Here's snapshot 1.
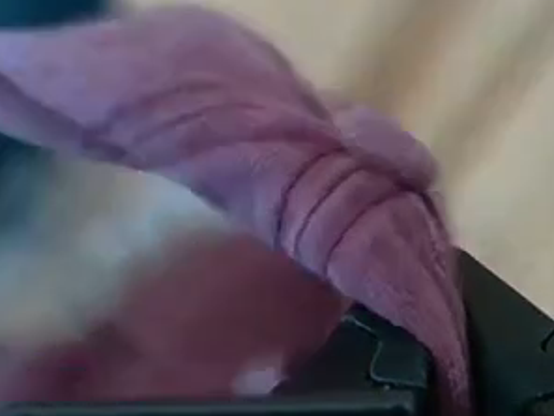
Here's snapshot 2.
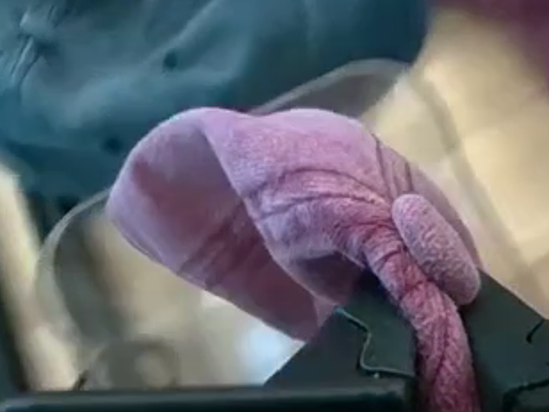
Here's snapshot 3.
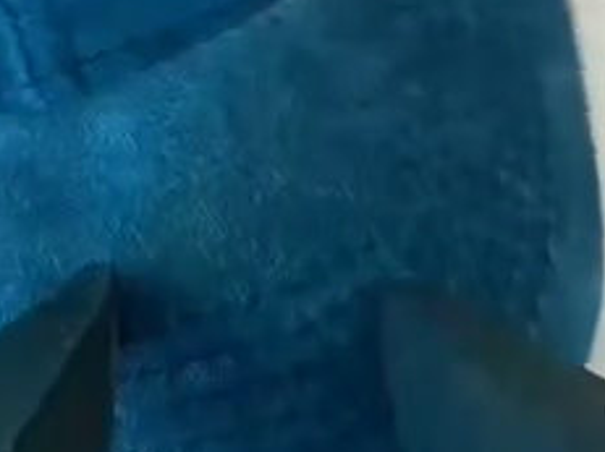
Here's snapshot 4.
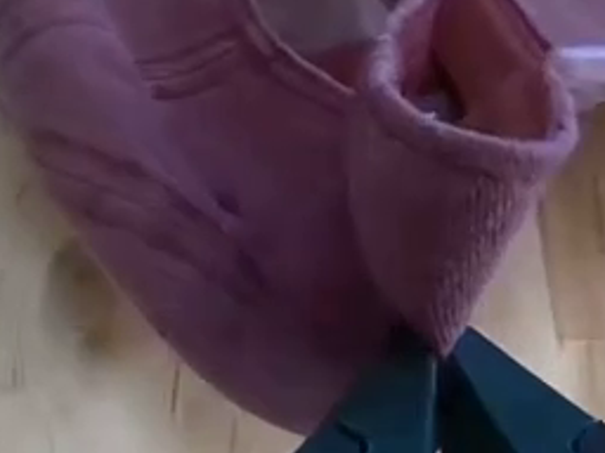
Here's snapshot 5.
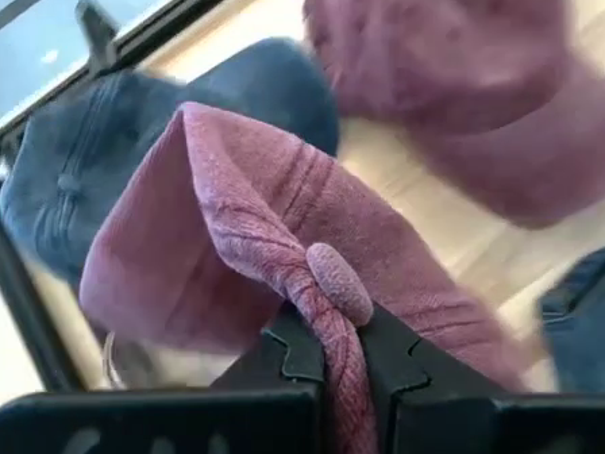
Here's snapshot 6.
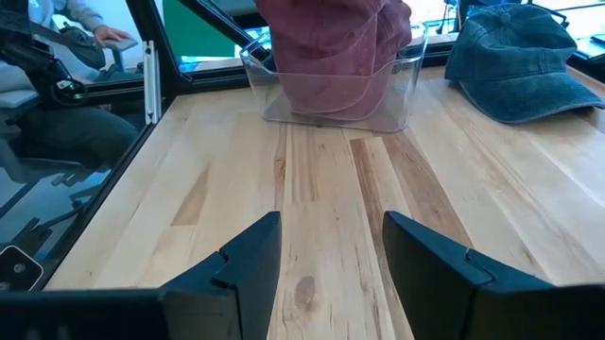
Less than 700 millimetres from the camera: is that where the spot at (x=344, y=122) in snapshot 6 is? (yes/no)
yes
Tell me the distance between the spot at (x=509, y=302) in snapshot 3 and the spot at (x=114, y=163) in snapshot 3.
55 millimetres
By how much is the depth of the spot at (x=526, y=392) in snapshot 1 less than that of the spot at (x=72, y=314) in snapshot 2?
282 millimetres
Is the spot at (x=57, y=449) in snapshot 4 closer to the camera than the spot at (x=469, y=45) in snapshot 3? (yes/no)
no
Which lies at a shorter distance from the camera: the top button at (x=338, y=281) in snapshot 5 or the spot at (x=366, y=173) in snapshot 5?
the top button at (x=338, y=281) in snapshot 5
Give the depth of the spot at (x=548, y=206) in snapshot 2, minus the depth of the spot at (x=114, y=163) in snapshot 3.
180 millimetres
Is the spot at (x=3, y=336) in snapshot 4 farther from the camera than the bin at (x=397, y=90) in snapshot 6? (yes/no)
no
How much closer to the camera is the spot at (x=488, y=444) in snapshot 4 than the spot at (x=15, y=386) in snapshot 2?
262 millimetres
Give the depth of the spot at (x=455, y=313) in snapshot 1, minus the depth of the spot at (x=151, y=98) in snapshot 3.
-27 millimetres
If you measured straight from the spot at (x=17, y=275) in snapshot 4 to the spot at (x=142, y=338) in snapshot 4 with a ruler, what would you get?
30 millimetres
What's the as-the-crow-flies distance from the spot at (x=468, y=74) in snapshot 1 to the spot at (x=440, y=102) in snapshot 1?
23 millimetres
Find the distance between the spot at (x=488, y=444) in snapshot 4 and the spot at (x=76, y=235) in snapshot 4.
122 millimetres
